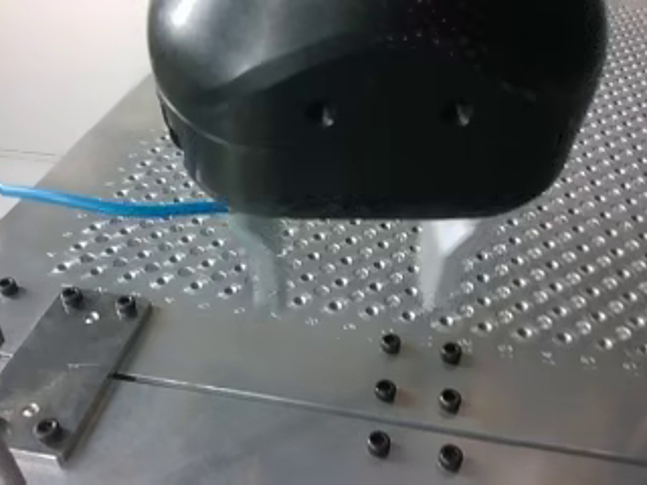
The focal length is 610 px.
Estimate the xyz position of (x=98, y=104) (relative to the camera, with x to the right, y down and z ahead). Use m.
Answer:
(-0.605, -0.372, 1.648)

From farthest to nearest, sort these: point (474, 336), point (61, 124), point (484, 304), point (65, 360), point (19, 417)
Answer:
point (61, 124) → point (484, 304) → point (474, 336) → point (65, 360) → point (19, 417)

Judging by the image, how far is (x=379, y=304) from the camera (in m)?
0.339

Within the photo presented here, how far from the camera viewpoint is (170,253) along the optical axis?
368 mm

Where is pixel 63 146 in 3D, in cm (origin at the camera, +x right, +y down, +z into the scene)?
(-74.2, -27.4, 175.0)

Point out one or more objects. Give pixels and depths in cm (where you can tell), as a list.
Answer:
- cable (75, 203)
- bolted plate (63, 354): 29.8 cm

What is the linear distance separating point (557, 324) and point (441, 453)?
11.2 cm

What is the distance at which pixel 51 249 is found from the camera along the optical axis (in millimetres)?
369

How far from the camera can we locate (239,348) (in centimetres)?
31.1

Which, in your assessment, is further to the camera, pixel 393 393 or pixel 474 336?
pixel 474 336

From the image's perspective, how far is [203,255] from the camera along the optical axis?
368mm

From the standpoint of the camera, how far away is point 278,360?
305mm

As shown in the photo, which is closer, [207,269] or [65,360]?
[65,360]

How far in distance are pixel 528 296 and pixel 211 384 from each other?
182 millimetres

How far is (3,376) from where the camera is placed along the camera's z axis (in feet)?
0.935

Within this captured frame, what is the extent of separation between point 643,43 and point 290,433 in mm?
606

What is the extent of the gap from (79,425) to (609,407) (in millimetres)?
240

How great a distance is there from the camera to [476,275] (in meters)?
0.361
